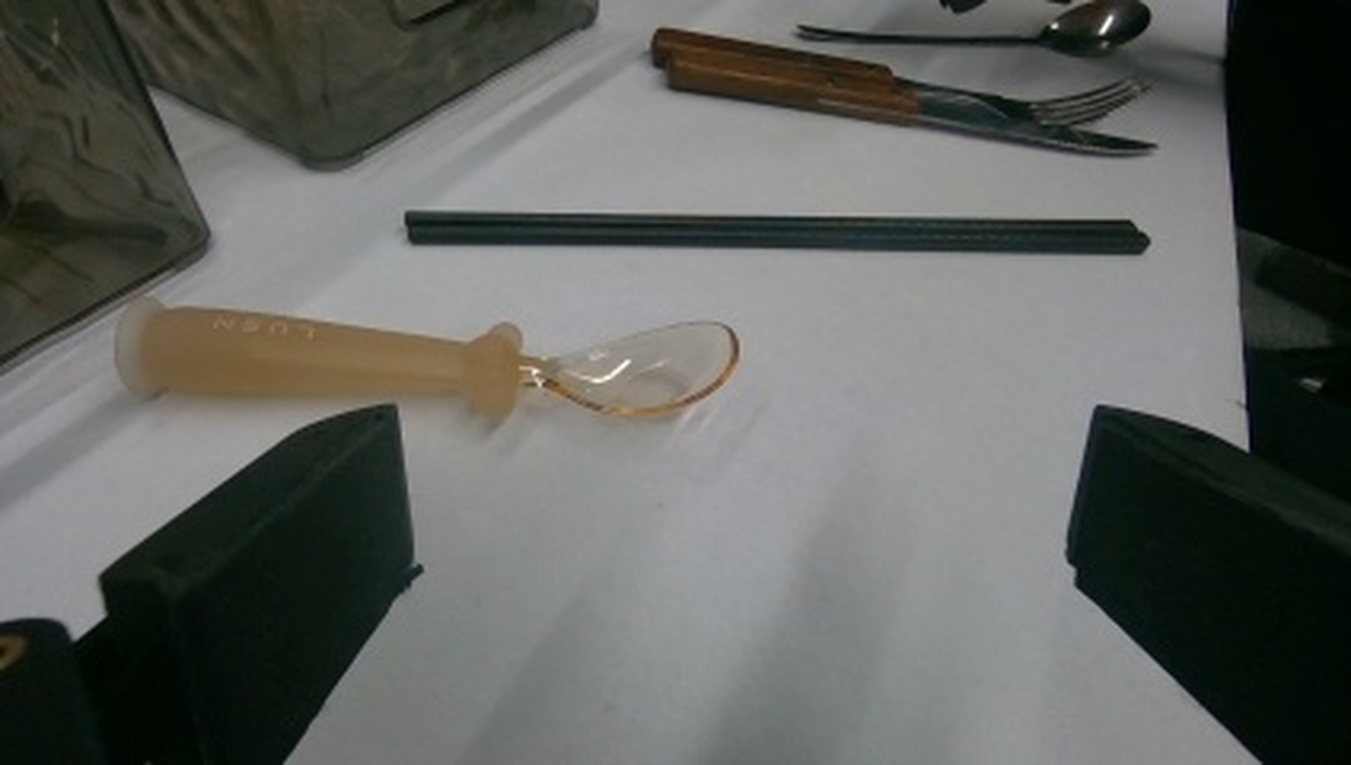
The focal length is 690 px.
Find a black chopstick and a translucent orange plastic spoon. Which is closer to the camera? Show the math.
Black chopstick: at (903, 234), depth ≈ 21.4 cm
Translucent orange plastic spoon: at (221, 352), depth ≈ 14.2 cm
Comparison: 14.2 < 21.4
Closer to the camera: translucent orange plastic spoon
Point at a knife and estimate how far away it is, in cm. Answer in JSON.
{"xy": [804, 81], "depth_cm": 25.8}
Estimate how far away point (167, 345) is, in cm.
14.0
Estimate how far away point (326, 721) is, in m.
0.112
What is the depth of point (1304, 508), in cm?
6.3
